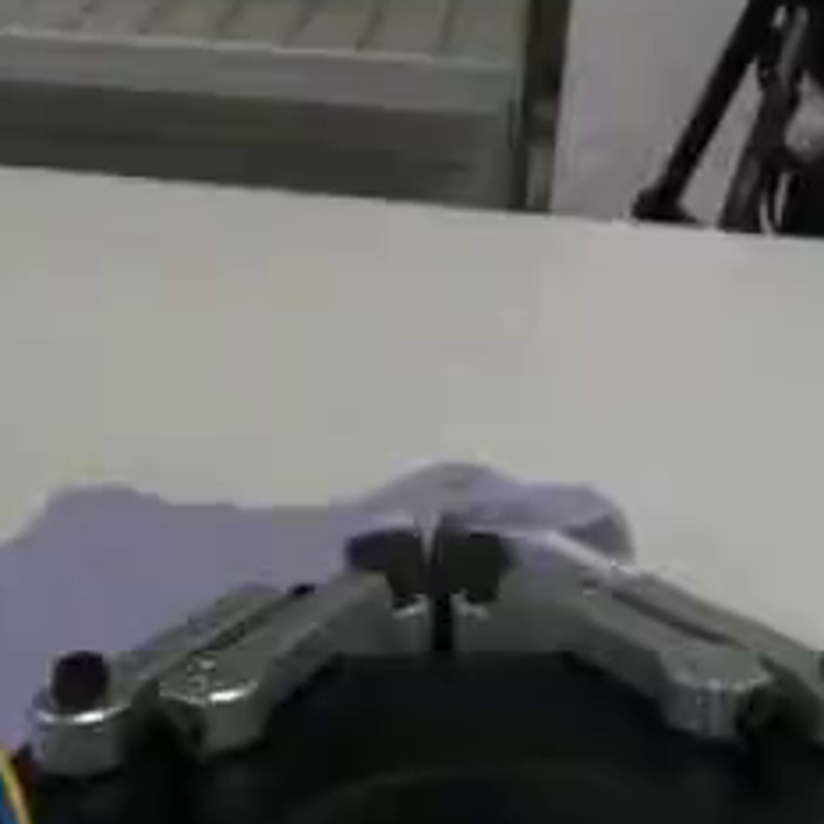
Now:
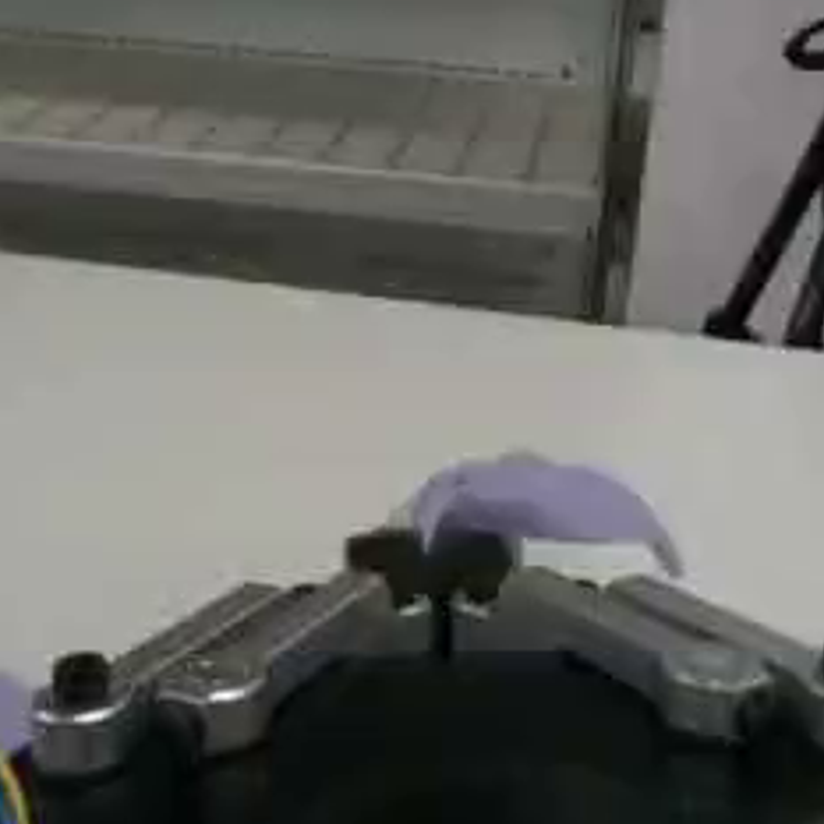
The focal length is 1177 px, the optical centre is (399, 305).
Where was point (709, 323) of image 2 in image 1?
[639, 204]
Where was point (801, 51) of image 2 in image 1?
out of view
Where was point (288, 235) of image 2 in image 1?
[188, 124]
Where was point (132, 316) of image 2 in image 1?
out of view
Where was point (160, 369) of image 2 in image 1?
out of view
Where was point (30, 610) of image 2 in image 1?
out of view
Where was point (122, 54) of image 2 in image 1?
out of view
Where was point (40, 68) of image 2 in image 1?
out of view
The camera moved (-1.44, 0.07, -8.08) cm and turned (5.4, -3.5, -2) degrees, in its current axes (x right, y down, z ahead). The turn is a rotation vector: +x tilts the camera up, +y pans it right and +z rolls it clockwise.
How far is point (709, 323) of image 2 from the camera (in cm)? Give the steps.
Match in image 1: (639, 204)
Lens distortion: small
Corrected for the turn = (639, 204) rotated by (-5.4, 3.5, 2) degrees = (716, 324)
Shift in x = 716 − 709 = 7 px, too small to triangulate
Depth ≈ 132.4 cm
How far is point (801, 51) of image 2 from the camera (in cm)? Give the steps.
Match in image 1: out of view, so can't triangulate
Depth ≈ 115.7 cm
